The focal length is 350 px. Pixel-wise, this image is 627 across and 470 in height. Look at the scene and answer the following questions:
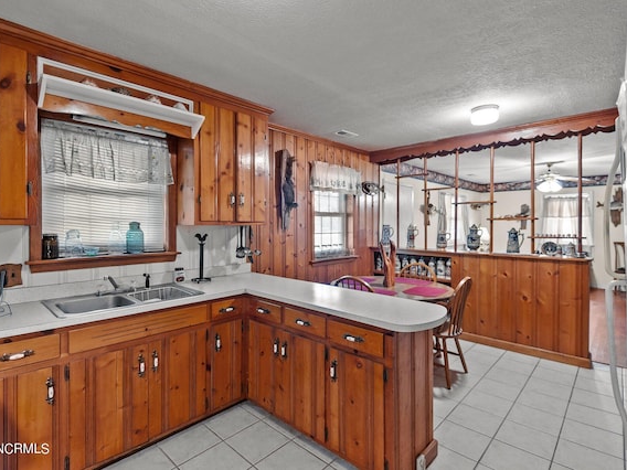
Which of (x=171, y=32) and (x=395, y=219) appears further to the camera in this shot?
(x=395, y=219)

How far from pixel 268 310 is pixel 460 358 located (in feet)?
6.28

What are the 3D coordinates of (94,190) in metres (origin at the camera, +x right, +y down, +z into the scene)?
(-1.60, -0.33, 2.52)

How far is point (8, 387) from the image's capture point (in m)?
1.65

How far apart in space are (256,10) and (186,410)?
8.06ft

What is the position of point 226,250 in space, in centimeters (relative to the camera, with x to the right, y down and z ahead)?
(-83, 15, 335)

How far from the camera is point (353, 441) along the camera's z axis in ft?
6.51

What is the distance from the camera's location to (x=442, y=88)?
9.39 ft

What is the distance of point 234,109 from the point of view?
304cm

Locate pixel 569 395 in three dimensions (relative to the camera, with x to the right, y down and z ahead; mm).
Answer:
(2081, 1309, 2937)

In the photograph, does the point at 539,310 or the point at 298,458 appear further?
the point at 539,310

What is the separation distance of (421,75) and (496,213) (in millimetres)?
7723

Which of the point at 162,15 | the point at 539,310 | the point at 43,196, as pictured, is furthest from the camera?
the point at 539,310

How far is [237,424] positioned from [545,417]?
87.1 inches

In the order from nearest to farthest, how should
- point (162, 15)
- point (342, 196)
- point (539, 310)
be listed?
point (162, 15)
point (539, 310)
point (342, 196)

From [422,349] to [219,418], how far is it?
155 centimetres

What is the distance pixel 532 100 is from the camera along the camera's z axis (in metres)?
3.11

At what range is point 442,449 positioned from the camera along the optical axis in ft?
7.24

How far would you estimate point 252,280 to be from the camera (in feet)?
9.98

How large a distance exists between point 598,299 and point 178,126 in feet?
26.0

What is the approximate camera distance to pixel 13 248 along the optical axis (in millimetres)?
2121

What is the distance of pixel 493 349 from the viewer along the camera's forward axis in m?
3.99

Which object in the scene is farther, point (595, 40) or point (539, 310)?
point (539, 310)
